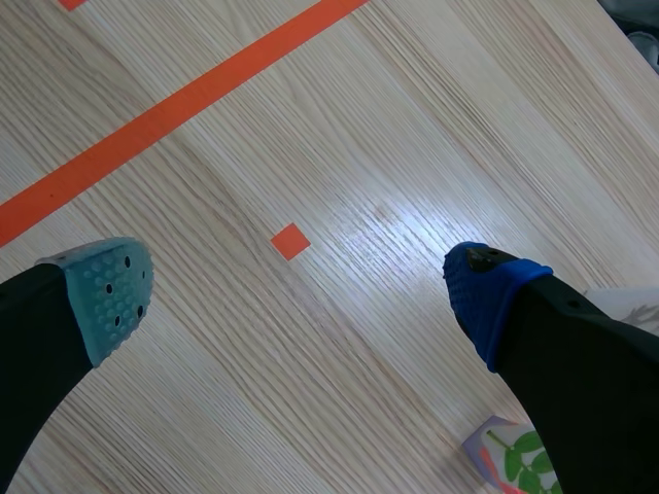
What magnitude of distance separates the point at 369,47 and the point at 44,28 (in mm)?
220

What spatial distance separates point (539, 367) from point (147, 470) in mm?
234

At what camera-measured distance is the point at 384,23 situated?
320 millimetres

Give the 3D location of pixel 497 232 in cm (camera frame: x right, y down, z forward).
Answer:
(12.7, -1.0, 31.7)

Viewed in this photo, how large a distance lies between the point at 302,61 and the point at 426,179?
12.8 cm

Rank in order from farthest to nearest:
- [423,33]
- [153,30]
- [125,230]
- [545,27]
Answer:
[545,27]
[423,33]
[153,30]
[125,230]

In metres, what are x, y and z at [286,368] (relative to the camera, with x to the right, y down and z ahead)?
(-0.032, 0.079, 0.258)

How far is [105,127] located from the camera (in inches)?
9.93

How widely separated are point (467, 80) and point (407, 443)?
284mm

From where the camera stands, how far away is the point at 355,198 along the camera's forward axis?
0.951 ft

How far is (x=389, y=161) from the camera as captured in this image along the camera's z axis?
0.990 ft

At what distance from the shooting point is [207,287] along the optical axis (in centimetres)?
25.3

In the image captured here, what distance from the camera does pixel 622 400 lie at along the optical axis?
0.06 meters

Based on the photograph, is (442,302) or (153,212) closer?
(153,212)

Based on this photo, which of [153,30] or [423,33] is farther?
[423,33]

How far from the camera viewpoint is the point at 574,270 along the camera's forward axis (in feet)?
1.08

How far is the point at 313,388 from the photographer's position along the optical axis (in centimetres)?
26.0

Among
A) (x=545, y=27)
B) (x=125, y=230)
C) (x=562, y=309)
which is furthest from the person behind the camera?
(x=545, y=27)

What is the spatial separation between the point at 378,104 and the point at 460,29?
0.364 ft

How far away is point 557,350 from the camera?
0.08 m

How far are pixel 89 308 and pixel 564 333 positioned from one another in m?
0.10

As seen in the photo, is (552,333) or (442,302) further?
(442,302)

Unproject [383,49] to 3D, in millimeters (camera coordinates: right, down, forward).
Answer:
(38, -154, 316)
